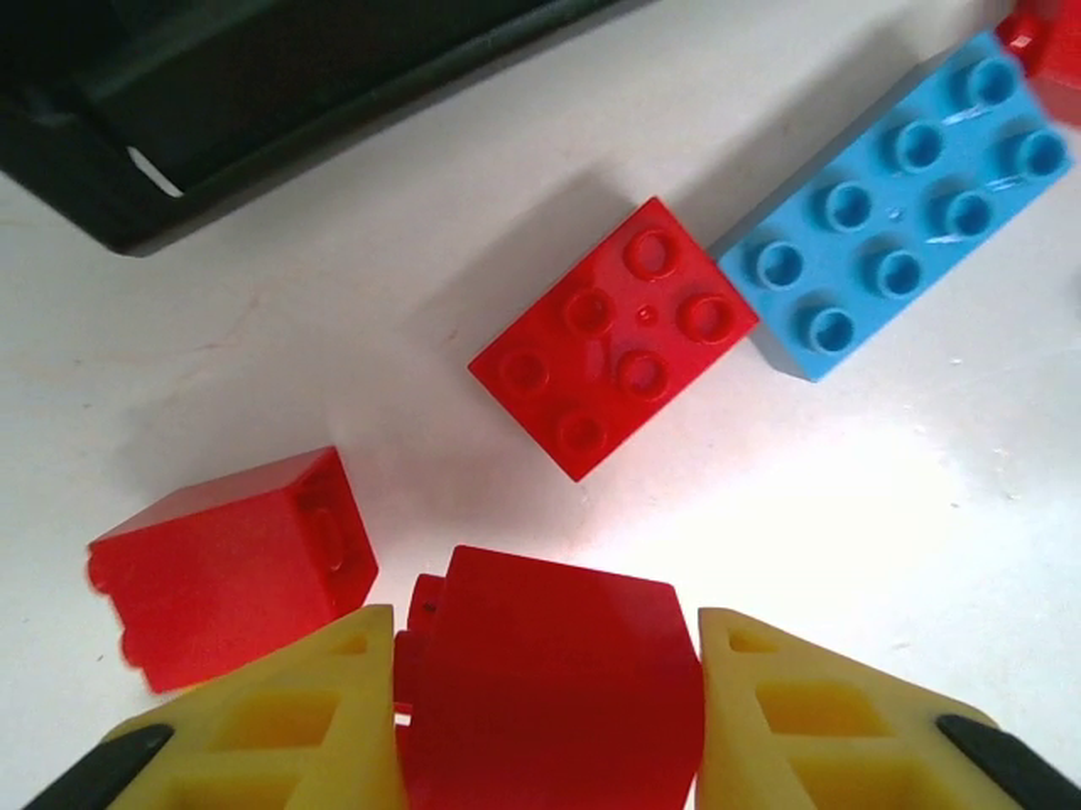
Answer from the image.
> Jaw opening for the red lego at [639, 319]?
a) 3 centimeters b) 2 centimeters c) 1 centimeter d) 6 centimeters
a
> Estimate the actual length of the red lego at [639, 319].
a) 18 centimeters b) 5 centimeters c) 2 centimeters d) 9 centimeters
b
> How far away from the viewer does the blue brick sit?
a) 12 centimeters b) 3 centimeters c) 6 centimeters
a
